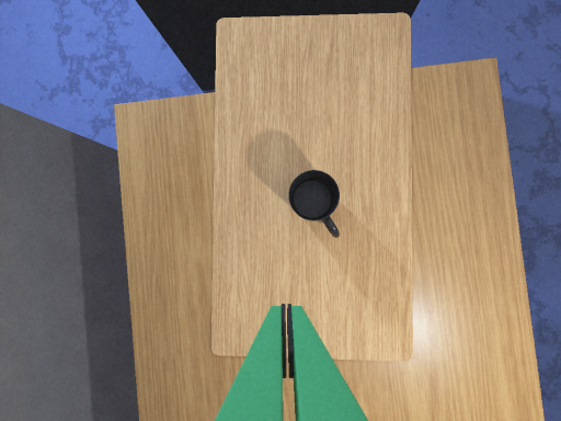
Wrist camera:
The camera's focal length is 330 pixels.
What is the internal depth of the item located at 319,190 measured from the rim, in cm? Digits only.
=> 7.5
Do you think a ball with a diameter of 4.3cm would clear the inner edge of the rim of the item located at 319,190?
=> Yes.
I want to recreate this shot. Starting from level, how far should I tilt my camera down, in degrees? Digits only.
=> 86
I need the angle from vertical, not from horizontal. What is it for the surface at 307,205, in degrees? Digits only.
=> 90
